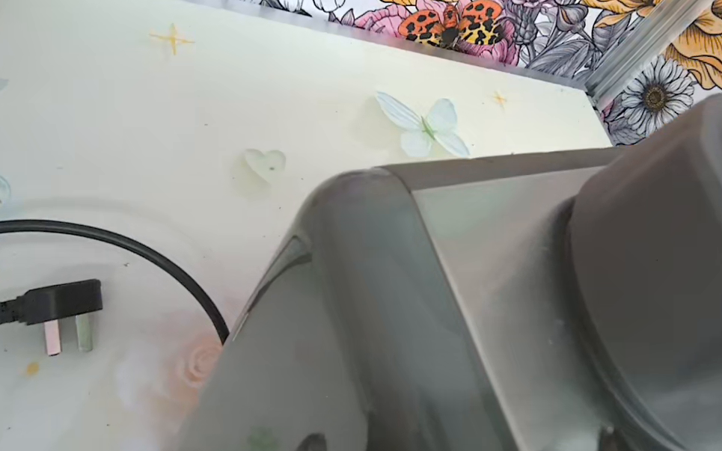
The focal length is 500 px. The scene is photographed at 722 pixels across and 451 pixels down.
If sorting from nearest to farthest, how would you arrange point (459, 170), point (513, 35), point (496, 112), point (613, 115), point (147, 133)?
point (459, 170) < point (147, 133) < point (496, 112) < point (513, 35) < point (613, 115)

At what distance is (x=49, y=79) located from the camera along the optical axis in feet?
1.370

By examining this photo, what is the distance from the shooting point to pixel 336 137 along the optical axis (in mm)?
499

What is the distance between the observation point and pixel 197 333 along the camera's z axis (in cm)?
36.5

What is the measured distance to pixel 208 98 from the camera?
463 mm

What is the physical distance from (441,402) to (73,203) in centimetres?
35.0

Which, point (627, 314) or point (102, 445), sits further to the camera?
point (102, 445)

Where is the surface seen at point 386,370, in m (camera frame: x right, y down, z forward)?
(0.006, 0.026, 0.100)

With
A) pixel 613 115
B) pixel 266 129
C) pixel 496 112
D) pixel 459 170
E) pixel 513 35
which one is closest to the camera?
pixel 459 170

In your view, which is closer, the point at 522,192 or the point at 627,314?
the point at 627,314

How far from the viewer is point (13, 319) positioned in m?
0.317

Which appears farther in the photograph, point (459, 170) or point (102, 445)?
point (102, 445)

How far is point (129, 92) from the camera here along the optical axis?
0.436m

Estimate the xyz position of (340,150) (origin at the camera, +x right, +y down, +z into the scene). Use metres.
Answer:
(-0.015, -0.069, 0.492)

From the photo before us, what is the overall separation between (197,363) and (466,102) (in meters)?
0.410

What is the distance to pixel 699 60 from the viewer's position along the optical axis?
0.644 m

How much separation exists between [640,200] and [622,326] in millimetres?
25

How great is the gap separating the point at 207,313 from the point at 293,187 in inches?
4.94

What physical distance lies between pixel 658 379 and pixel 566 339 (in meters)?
0.021

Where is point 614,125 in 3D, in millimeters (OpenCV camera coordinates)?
(435, -161, 789)

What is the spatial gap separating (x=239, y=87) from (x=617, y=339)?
43.9 centimetres

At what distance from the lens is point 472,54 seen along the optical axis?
69.1 cm

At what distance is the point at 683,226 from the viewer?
0.285 feet
